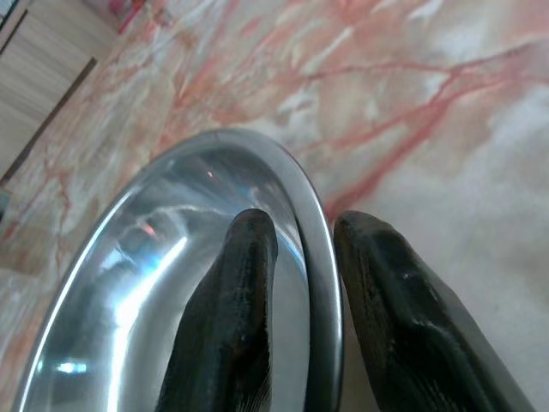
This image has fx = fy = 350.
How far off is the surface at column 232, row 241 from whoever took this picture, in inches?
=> Roughly 3.2 inches.
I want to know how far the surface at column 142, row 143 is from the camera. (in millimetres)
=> 342 millimetres, roughly.
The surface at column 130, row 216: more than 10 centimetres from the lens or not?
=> yes
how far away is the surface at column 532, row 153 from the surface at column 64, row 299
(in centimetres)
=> It's about 20.8 centimetres.
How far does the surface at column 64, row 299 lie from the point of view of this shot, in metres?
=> Roughly 0.176 metres.
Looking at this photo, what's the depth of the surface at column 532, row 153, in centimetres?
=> 10.2 centimetres.
